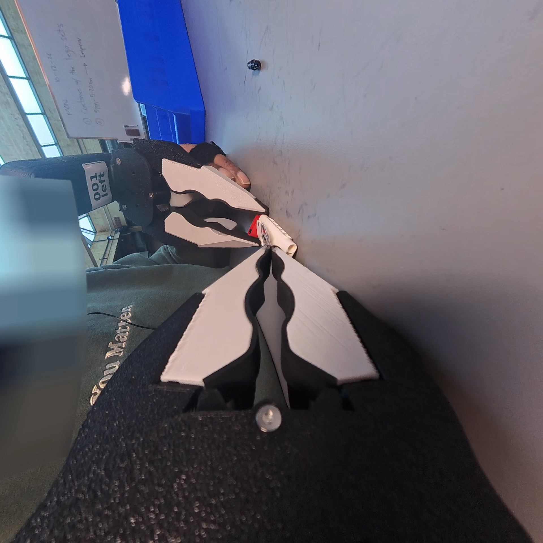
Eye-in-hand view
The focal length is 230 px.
By my estimate, the spot at (x=343, y=436) is 5 centimetres from the camera.
Seen from the camera, of the spot at (x=384, y=499) and the spot at (x=393, y=177) the further one is the spot at (x=393, y=177).
The straight-line distance between the spot at (x=393, y=177) and the spot at (x=295, y=369) is 7 centimetres.
